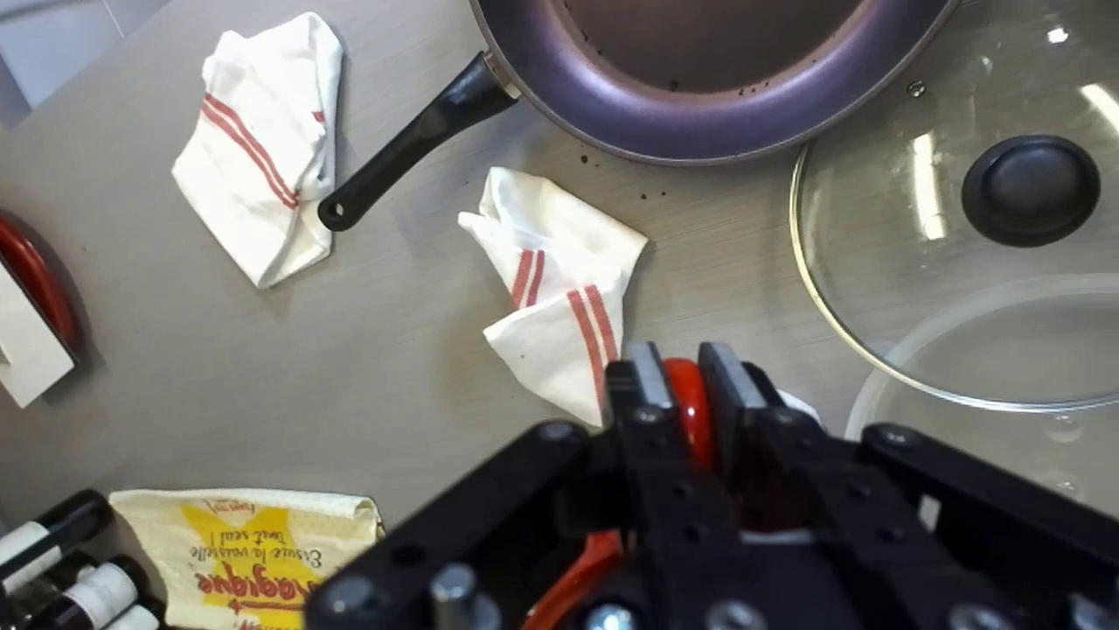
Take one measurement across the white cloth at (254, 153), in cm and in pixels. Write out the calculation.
Physical span: about 24.5 cm
Edge pixels: (248, 277), (261, 32)
Span in the image = sqrt((261 - 248)^2 + (277 - 32)^2) = 245 px
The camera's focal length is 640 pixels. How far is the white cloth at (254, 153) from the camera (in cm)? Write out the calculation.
Distance from the camera = focal length * physical span / span in the image = 640 * 24.5 / 245 = 64.0 cm
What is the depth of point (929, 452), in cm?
11.8
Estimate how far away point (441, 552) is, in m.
0.089
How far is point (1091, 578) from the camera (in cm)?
9.4
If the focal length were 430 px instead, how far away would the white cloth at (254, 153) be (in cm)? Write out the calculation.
Distance from the camera = focal length * physical span / span in the image = 430 * 24.5 / 245 = 43.0 cm
